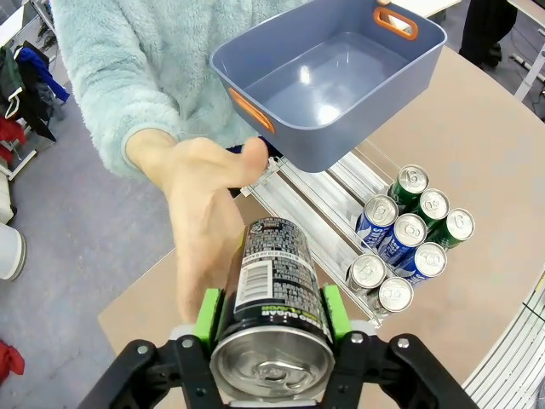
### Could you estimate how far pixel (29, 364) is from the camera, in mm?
approx. 1373 mm

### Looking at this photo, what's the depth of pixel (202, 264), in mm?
approx. 227 mm

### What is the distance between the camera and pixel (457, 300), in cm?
approx. 49.6 cm

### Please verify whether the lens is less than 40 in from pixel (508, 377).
yes

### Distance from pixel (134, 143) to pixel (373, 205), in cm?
approx. 34.1 cm

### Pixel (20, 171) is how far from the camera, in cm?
approx. 201.8 cm

